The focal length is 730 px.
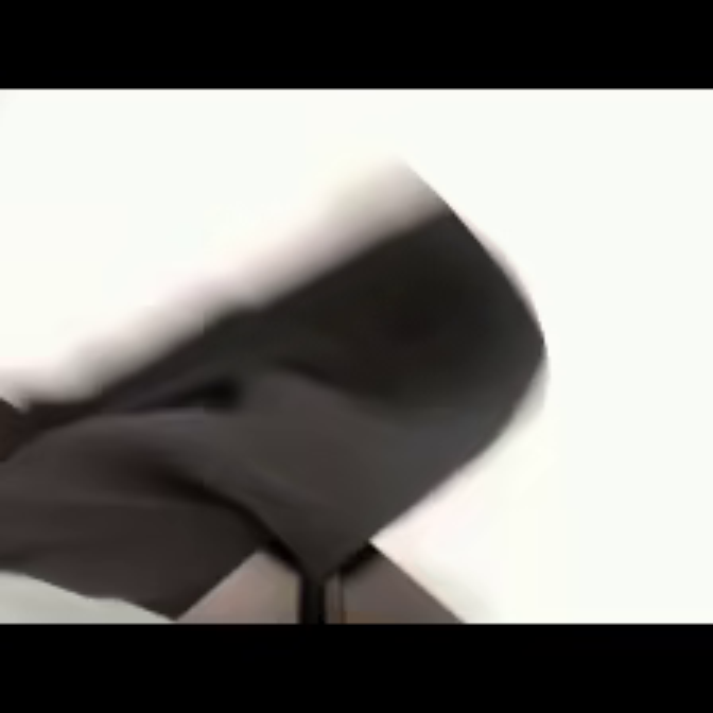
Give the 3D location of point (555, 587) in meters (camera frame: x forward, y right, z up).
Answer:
(0.384, 0.129, -0.101)

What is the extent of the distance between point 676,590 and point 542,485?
0.08m

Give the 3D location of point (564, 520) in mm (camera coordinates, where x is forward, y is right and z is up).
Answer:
(380, 133, -65)

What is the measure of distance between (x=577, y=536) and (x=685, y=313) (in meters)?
0.12

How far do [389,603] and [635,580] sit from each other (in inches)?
10.83

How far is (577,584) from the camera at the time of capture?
37.9 cm

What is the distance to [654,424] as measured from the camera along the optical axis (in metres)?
0.36

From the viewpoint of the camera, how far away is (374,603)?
0.14 meters

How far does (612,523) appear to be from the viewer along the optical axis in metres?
0.37

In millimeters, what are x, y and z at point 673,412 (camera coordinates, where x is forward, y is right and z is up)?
(351, 174, -8)

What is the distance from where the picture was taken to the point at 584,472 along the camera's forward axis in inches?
14.70

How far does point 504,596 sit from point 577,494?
0.07 meters

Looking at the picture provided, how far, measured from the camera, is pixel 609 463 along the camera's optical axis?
1.204 feet

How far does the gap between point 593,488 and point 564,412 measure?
41 millimetres

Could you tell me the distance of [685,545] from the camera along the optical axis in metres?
0.35

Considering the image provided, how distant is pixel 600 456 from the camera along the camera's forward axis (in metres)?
0.37

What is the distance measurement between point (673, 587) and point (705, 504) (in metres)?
0.04

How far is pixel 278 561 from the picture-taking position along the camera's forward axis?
0.16 m
